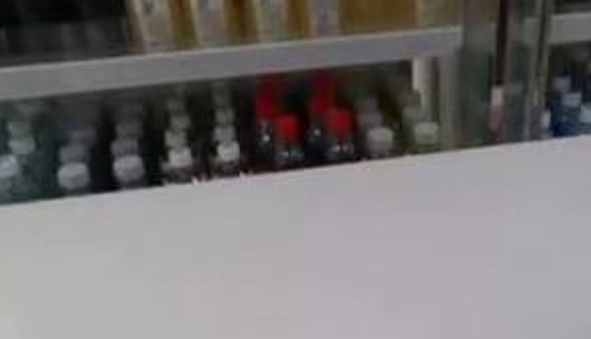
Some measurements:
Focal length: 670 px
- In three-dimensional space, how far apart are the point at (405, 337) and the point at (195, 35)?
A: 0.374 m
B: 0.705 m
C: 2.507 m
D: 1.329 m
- B
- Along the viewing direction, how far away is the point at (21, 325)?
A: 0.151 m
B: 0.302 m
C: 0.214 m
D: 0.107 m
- B
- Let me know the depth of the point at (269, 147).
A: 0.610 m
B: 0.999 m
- B
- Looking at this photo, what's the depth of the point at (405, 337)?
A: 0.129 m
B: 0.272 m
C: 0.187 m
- B
